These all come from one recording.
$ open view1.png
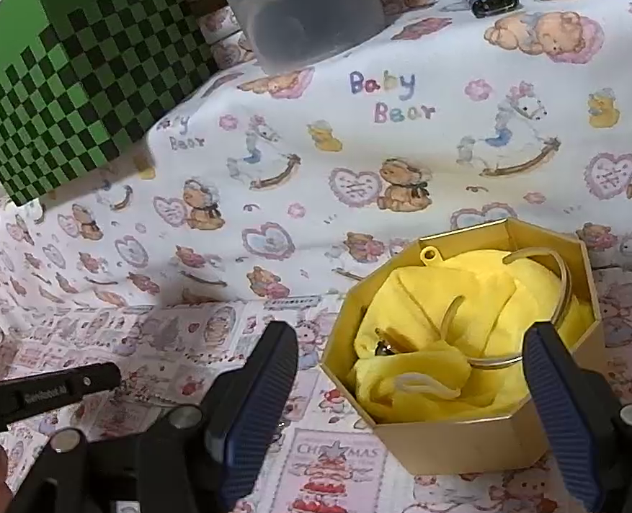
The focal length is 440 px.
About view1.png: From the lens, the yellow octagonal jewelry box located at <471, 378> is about 0.172 m away.
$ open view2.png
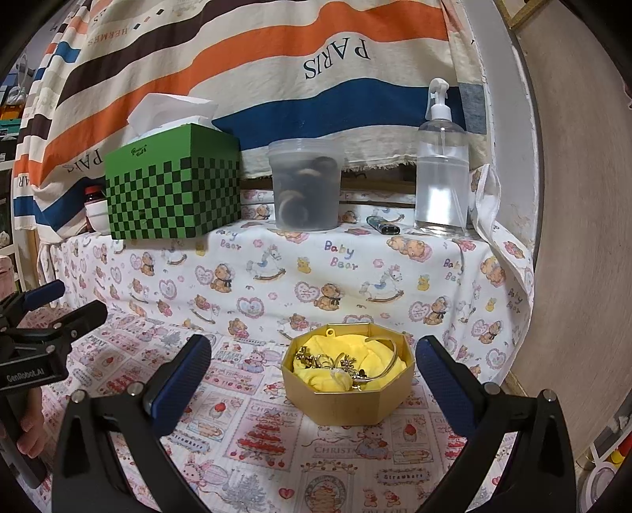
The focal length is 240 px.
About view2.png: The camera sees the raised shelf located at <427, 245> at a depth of 0.232 m.
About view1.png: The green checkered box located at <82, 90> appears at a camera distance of 0.215 m.
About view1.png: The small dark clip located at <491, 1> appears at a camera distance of 0.160 m.
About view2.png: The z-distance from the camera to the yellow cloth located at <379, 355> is 0.231 m.
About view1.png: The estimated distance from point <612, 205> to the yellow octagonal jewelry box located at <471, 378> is 0.109 m.
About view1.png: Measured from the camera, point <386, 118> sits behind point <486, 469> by 0.041 m.
